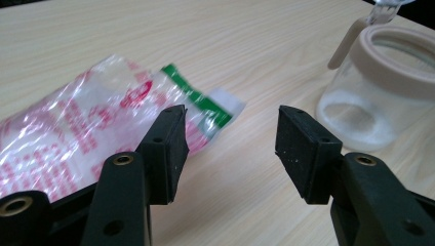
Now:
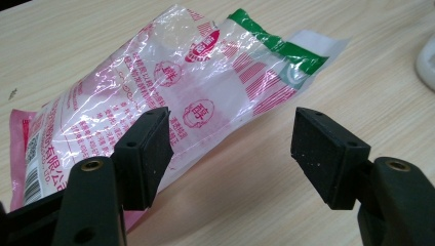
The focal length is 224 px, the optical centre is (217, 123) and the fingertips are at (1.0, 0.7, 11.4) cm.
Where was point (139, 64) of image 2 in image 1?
[73, 106]
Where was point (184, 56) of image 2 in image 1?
[119, 101]
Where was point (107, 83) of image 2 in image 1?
[37, 125]
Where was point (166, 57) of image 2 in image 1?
[102, 101]
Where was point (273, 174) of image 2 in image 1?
[198, 208]
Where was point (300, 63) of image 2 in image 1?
[214, 116]
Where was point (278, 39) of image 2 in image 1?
[200, 94]
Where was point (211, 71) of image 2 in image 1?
[142, 117]
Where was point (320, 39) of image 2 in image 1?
[230, 98]
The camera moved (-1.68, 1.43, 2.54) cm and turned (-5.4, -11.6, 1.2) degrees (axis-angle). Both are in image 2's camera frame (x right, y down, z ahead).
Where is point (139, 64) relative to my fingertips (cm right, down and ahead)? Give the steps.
Same point in image 1: (73, 106)
Lens distortion: small
With the camera's turn undone = (73, 106) rotated by (5.4, 11.6, -1.2) degrees = (129, 90)
Disparity in y = 90 - 64 = 26 px
Pixels from centre = 90 - 123 = -33 px
Depth = (focal length * move down - pixels from centre * move ahead) / disparity = (224 * 1.43 - (-33) * 2.54) / 26 = (320.32 - (-83.82)) / 26 = 404.14 / 26 = 15.5 cm
Right of the camera = (x - centre x) * depth / focal length = (139 - 217) * 15.5 / 224 = -5.4 cm
Down from the camera = (y - centre y) * depth / focal length = (64 - 123) * 15.5 / 224 = -4.1 cm
From the fingertips = (right, down, depth) - fingertips = (-5.4, -4.1, 15.5) - (1.0, 0.7, 11.4) = (-6.4, -4.8, 4.1) cm
Between the fingers? no
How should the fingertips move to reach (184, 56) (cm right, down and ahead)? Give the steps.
Same point in image 1: (119, 101)
Lens distortion: small
With the camera's turn undone = (119, 101) rotated by (5.4, 11.6, -1.2) degrees = (168, 83)
Disparity in y = 83 - 56 = 27 px
Pixels from centre = 83 - 123 = -40 px
Depth = (focal length * move down - pixels from centre * move ahead) / disparity = (224 * 1.43 - (-40) * 2.54) / 27 = (320.32 - (-101.6)) / 27 = 421.92 / 27 = 15.6 cm
Right of the camera = (x - centre x) * depth / focal length = (184 - 217) * 15.6 / 224 = -2.3 cm
Down from the camera = (y - centre y) * depth / focal length = (56 - 123) * 15.6 / 224 = -4.7 cm
From the fingertips = (right, down, depth) - fingertips = (-2.3, -4.7, 15.6) - (1.0, 0.7, 11.4) = (-3.3, -5.4, 4.2) cm
Between the fingers? no
